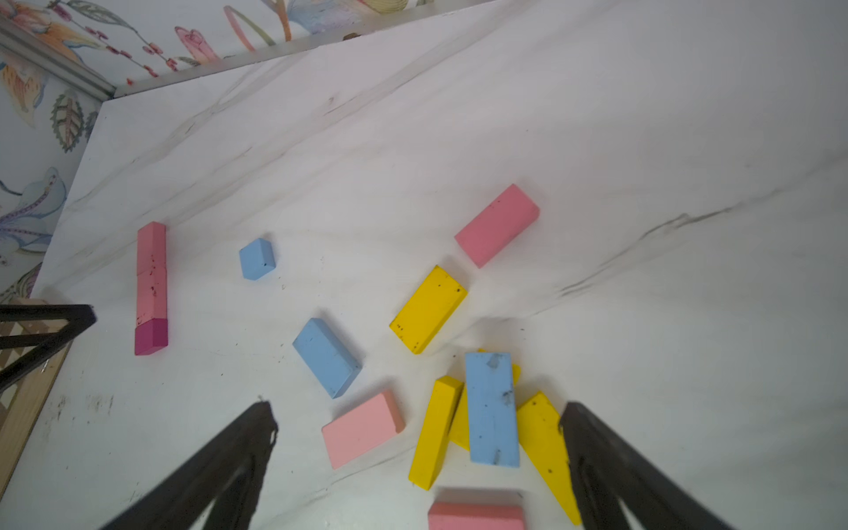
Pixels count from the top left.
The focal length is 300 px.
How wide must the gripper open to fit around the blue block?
29 millimetres
